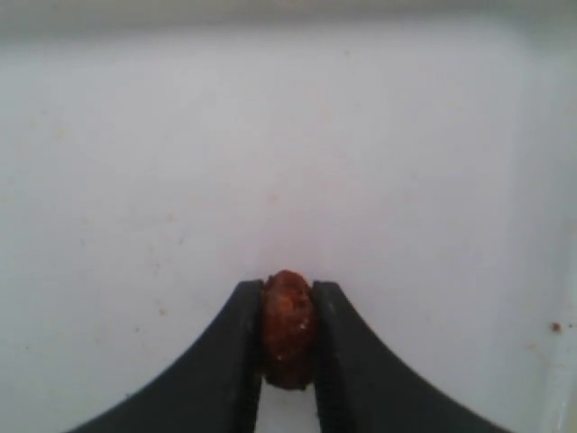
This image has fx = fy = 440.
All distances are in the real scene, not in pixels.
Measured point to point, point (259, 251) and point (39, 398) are 0.09 metres apart.
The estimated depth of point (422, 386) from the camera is 0.07 metres.
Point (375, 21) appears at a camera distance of 0.10 metres.
